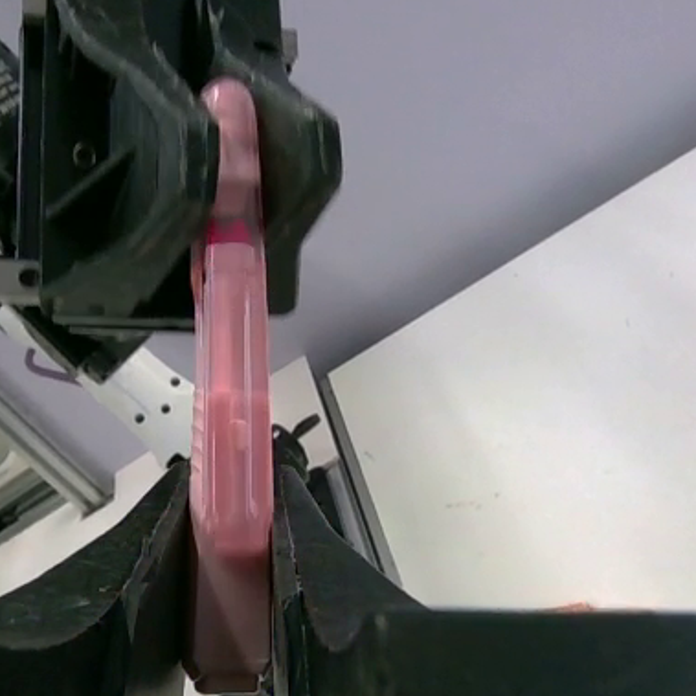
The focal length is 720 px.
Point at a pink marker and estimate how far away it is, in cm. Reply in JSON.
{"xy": [230, 436], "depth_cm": 11.6}
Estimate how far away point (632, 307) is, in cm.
57.7
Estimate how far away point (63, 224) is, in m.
0.17
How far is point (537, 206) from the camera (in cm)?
74.8
